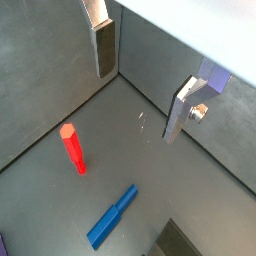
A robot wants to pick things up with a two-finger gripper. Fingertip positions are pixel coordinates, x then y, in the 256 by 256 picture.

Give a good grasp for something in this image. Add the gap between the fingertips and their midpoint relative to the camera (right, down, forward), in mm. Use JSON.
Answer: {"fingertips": [[59, 153], [84, 138]], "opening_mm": 43, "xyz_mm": [-85, 20, 255]}

